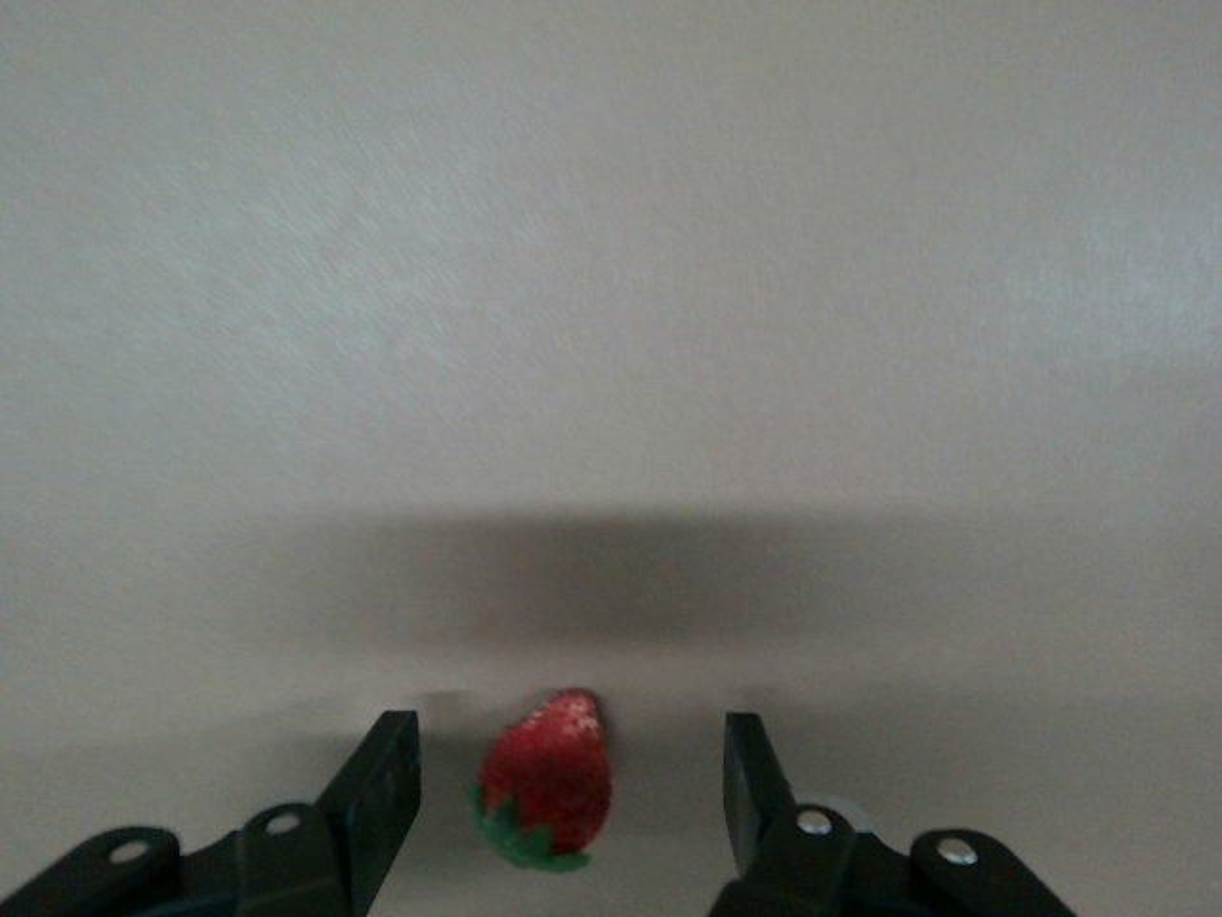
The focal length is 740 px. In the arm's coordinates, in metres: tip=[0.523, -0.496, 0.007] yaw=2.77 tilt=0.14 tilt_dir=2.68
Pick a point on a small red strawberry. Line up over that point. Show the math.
Small red strawberry: pixel (541, 797)
Where the gripper would land: (570, 746)
Offset right in the picture: about -0.007 m
Offset up in the picture: about -0.007 m
Picture right, in the arm's axes = (cos(yaw), sin(yaw)) = (cos(2.77), sin(2.77)) = (-0.932, 0.363)
Picture up, in the arm's axes = (-sin(yaw), cos(yaw)) = (-0.363, -0.932)
Move = offset right * picture right + offset up * picture up = -0.007 * (-0.932, 0.363) + (-0.007) * (-0.363, -0.932) = (0.009, 0.004) m
New position = tip + move = (0.523, -0.496) + (0.009, 0.004) = (0.532, -0.492) m
Length of the move = sqrt(0.009^2 + 0.004^2) = 0.010 m
Already lined up (within 0.02 m)? 0.010 < 0.02, so yes
